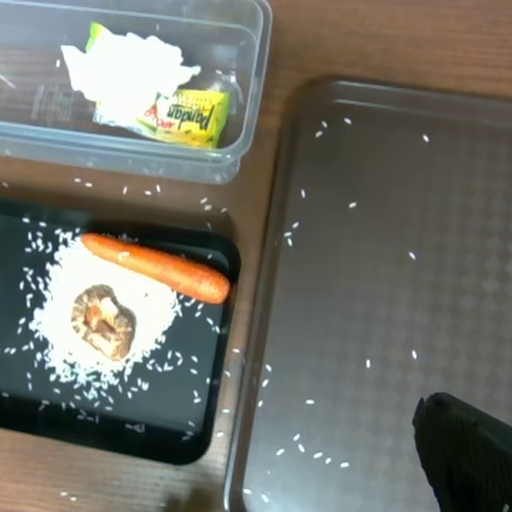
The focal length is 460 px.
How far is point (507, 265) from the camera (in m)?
0.389
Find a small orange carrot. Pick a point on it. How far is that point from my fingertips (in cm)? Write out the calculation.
Where the fingertips would meet: pixel (193, 420), depth ≈ 9.5 cm
Small orange carrot: pixel (184, 275), depth ≈ 38.7 cm
Ahead = object depth − fingertip depth = 38.7 − 9.5 = 29.2 cm
Right of the fingertips ≈ -1.1 cm
Down from the fingertips ≈ -1.8 cm
Straight-line distance = √(ahead² + right² + down²) = √(29.2² + (-1.1)² + (-1.8)²) = 29.3 cm
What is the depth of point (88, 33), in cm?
41.6
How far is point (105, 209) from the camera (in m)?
0.430
